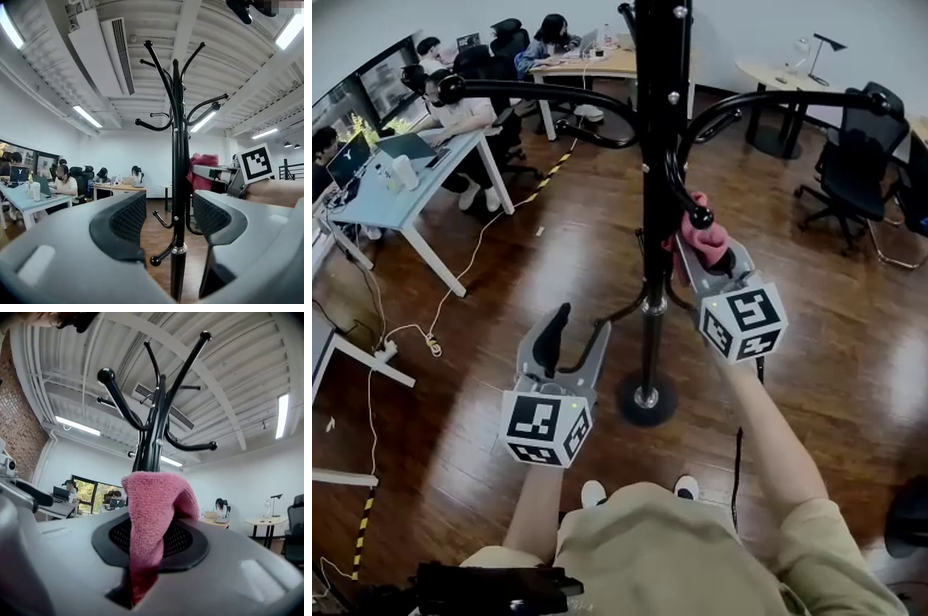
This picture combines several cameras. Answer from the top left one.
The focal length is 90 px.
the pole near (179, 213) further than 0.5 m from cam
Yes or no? no
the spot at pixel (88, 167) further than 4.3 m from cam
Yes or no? no
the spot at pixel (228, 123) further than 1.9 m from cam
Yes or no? yes
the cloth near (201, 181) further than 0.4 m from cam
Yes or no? no
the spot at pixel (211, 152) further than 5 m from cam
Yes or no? no
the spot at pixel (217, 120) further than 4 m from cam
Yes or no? no
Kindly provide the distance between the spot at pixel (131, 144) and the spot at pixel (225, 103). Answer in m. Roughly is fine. Roughly 3.3 m.
